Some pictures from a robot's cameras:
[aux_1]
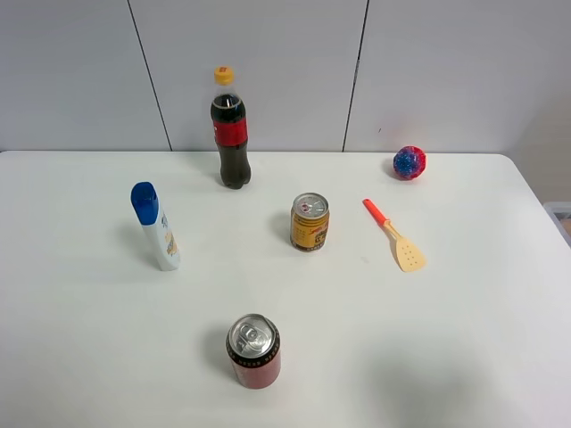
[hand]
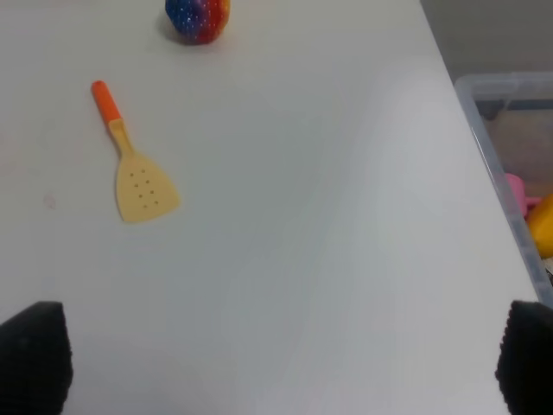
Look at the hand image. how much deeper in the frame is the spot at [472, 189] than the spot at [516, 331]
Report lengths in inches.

14.2 inches.

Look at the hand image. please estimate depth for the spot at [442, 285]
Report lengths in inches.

16.5 inches.

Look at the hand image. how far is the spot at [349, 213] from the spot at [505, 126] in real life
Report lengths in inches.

11.2 inches.

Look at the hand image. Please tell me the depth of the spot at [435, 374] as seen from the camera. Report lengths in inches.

14.8 inches.

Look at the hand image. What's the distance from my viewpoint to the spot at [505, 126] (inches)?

24.7 inches.

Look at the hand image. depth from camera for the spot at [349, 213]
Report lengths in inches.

18.0 inches.

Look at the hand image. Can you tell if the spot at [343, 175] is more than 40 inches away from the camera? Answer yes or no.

No.

